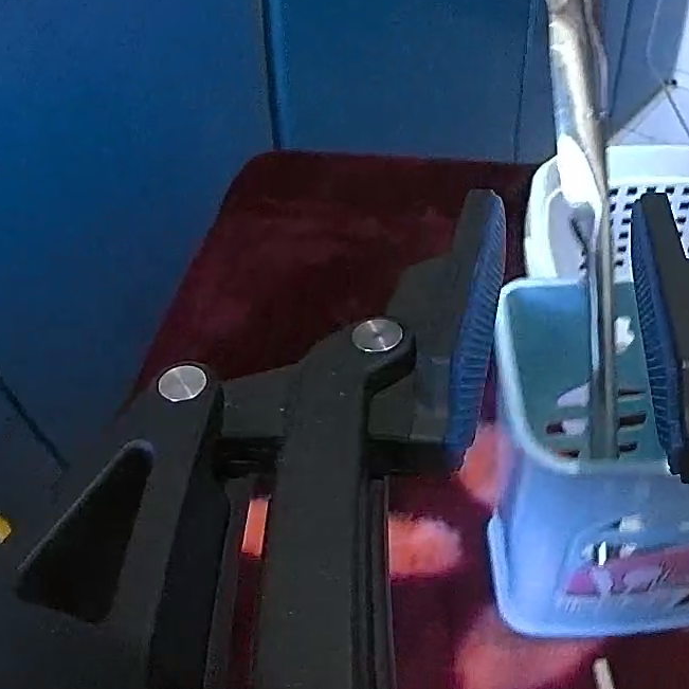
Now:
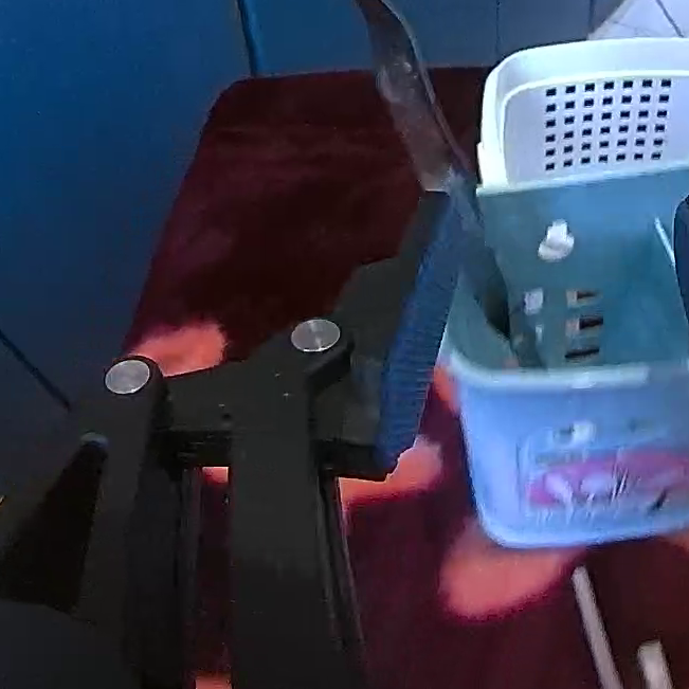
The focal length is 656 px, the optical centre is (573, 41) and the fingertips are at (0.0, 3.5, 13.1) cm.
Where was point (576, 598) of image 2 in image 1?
[596, 683]
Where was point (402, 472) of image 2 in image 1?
[420, 557]
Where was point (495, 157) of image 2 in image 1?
[542, 251]
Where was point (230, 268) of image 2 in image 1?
[249, 341]
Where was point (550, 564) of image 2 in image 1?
[571, 653]
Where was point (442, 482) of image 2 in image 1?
[462, 571]
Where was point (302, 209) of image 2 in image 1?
[332, 284]
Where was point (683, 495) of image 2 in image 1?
out of view
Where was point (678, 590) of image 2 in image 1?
out of view
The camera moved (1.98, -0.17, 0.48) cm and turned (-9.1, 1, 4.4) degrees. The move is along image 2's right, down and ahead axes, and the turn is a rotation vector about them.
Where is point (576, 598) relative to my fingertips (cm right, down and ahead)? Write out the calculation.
Match in image 1: (596, 683)
Lens distortion: too large to triangulate
Depth ≈ 16.9 cm
Right of the camera ≈ 0.1 cm
Down from the camera ≈ 19.7 cm
From the fingertips = (right, down, depth) − fingertips = (0.1, 19.7, 16.9) − (0.0, 3.5, 13.1) = (0.1, 16.2, 3.8) cm
Between the fingers? no
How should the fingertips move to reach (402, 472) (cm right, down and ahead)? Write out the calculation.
Match in image 1: (420, 557)
Lens distortion: too large to triangulate
Depth ≈ 21.2 cm
Right of the camera ≈ -6.7 cm
Down from the camera ≈ 17.1 cm
From the fingertips = (right, down, depth) − fingertips = (-6.7, 17.1, 21.2) − (0.0, 3.5, 13.1) = (-6.7, 13.6, 8.1) cm
Between the fingers? no
